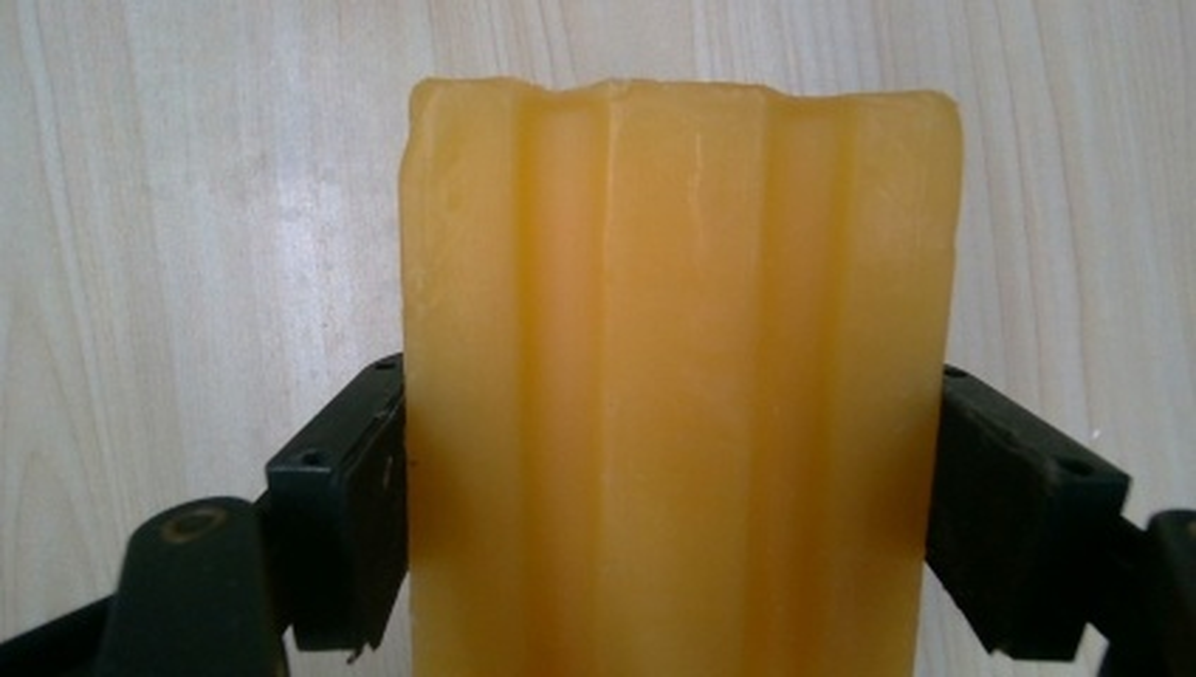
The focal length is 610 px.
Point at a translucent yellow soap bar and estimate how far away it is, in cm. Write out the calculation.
Location: (678, 368)
Opposite edges: (407, 377), (940, 377)
Size in pixels = 940 - 407 = 533 px
Real size: about 6.7 cm
Distance from the camera = focal length * real size / size in pixels = 610 * 6.7 / 533 = 7.7 cm
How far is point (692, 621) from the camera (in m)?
0.077
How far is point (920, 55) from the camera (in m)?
0.181
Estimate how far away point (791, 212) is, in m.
0.073
